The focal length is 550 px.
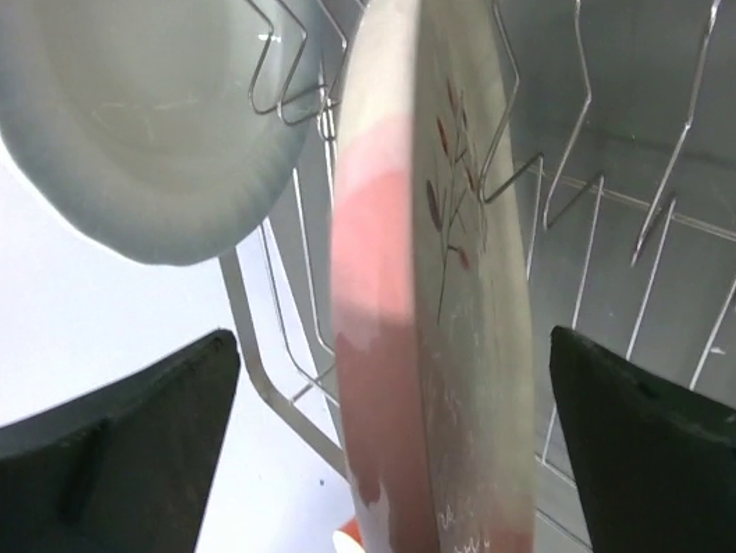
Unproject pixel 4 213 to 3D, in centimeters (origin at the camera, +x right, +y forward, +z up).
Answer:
(-26.5, 40.3, 4.6)

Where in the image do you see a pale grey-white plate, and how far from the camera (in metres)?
(131, 88), 0.214 metres

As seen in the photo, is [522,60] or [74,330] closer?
[522,60]

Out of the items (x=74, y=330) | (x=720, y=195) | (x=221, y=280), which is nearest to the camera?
(x=720, y=195)

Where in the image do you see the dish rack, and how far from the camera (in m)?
(660, 199), 0.234 m

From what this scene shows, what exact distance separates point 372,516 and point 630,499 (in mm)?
47

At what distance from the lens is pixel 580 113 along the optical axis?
0.796ft

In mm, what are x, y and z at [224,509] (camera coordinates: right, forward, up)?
(-151, 577, -244)

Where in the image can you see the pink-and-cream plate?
(423, 325)

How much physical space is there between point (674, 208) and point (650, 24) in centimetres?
7.7

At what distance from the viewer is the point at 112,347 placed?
47.0 centimetres

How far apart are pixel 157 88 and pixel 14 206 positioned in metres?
0.25

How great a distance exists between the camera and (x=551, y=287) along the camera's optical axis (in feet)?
0.99

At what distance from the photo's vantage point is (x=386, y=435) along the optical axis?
0.284ft

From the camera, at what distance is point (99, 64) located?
19.7cm

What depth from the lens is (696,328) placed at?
0.815ft

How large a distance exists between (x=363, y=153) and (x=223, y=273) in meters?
0.45

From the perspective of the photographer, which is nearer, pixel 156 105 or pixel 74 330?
pixel 156 105

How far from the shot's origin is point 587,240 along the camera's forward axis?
27.2 centimetres

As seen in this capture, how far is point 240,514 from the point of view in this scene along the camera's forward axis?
0.59 meters
